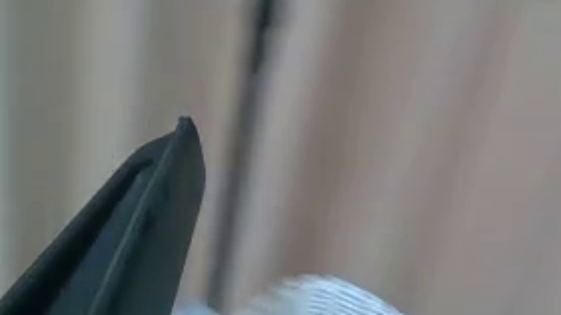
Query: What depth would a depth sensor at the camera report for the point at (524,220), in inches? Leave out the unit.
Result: 37.3
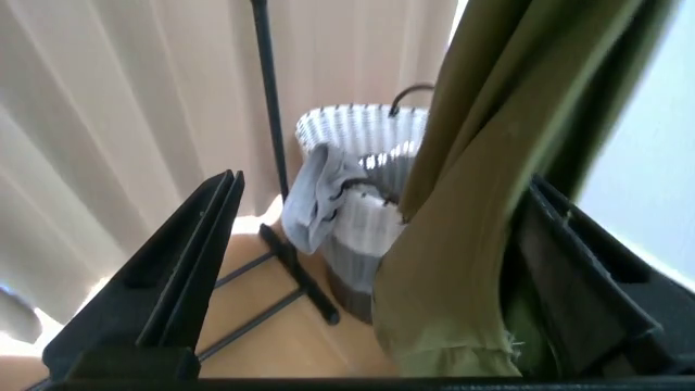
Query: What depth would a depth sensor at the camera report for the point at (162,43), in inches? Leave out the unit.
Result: 27.0
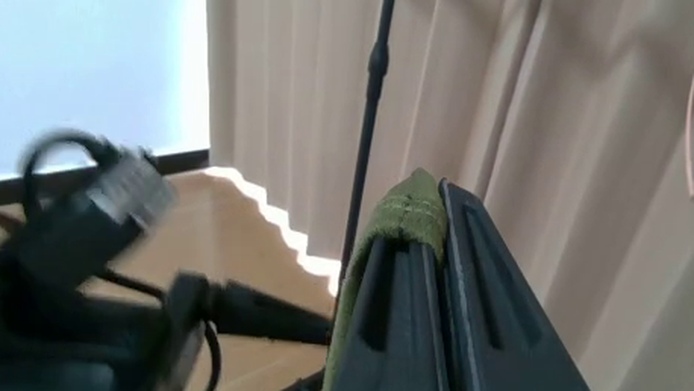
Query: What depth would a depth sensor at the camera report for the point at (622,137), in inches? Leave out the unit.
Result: 27.5
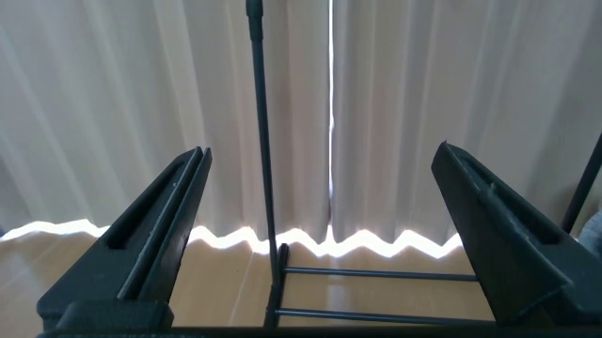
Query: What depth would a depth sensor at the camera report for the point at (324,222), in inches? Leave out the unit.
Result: 42.9
